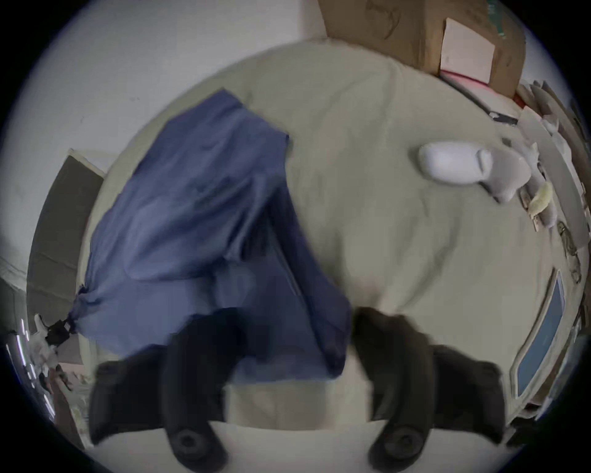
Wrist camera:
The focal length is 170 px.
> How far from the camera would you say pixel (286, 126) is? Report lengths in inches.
about 6.4 in
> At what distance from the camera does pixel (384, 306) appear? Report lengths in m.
about 0.090 m
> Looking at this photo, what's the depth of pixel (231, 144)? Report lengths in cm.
about 17.1 cm
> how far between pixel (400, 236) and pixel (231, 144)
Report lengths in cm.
about 18.9 cm
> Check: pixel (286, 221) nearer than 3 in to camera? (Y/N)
N
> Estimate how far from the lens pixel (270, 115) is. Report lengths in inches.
about 7.0 in
